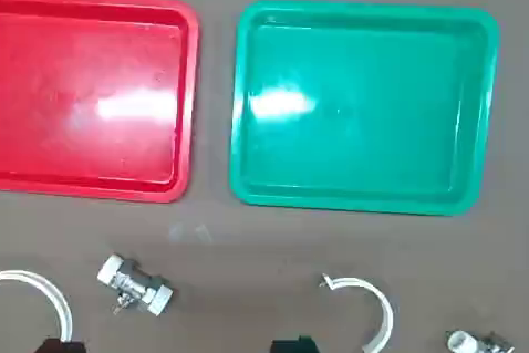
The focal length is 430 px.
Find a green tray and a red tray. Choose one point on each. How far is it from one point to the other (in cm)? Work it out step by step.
Green tray: pixel (361, 113), depth ≈ 57.9 cm
Red tray: pixel (73, 84), depth ≈ 58.9 cm
Offset across the image ≈ 39.6 cm
Depth offset = 58.9 - 57.9 = 1.0 cm
Total distance = √(offset across the image² + depth offset²) = √(39.6² + 1.0²) = 39.6 cm
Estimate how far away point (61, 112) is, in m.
0.595
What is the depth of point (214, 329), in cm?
62.6
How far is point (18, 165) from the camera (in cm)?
60.6
